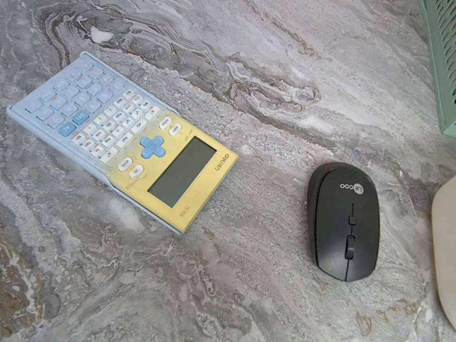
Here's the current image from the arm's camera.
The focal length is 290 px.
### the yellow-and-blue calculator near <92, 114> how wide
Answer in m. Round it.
I'd say 0.08 m.

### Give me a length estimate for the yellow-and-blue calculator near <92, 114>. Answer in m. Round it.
0.16 m end to end.

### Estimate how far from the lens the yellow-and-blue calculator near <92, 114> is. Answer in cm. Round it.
23 cm.

